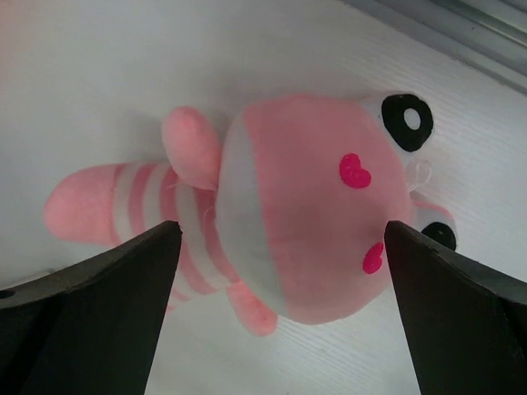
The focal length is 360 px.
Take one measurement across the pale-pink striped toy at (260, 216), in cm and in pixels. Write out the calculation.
Actual span: about 20.2 cm
Endpoints: (62, 238), (424, 199)
Span in the image = sqrt((424 - 62)^2 + (238 - 199)^2) = 364 px
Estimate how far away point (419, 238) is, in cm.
11.9
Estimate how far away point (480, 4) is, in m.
0.200
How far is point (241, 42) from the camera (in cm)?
22.1
